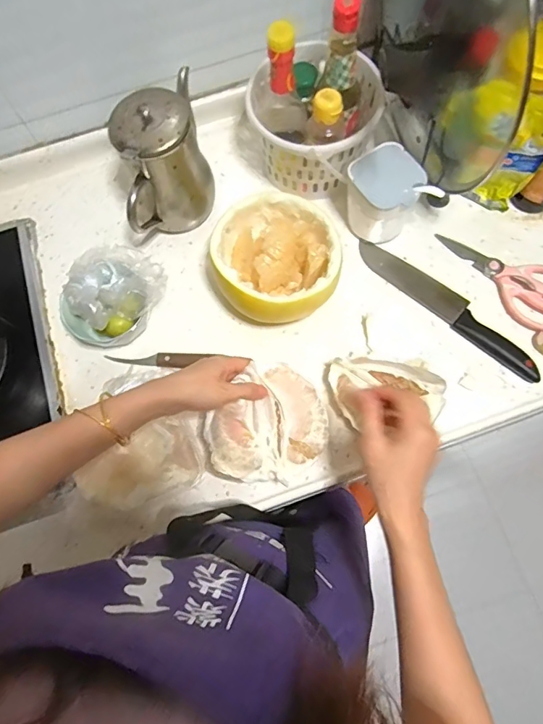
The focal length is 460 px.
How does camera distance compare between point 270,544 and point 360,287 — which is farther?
point 360,287

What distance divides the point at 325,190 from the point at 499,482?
1.205 meters

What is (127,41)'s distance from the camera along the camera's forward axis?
0.603 meters

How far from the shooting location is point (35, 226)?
67.5 centimetres

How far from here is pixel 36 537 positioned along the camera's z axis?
54.9cm

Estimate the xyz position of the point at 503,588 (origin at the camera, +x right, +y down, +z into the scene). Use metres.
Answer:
(0.704, 0.689, 1.394)

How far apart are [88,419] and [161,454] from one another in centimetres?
14.9

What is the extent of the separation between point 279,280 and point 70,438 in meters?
0.311

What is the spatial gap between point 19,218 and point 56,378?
0.271 m

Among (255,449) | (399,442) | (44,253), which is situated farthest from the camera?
(44,253)

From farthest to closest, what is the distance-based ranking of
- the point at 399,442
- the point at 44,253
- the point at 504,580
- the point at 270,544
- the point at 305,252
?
the point at 504,580
the point at 44,253
the point at 305,252
the point at 270,544
the point at 399,442

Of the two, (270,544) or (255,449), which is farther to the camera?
(255,449)

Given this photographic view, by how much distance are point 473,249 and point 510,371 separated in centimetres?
17.8

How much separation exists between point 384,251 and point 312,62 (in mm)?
267

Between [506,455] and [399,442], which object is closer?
[399,442]

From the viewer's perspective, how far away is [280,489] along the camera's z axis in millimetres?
552

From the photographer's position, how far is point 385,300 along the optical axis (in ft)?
2.032

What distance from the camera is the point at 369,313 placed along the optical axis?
1.998 ft

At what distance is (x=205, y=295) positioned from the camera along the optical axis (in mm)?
637

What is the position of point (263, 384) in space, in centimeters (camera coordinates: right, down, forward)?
(-0.9, 2.6, 51.8)

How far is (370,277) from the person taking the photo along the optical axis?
635 mm

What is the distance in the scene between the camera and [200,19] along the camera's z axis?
60.7cm

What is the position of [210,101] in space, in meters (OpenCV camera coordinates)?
(-0.091, -0.386, 0.681)
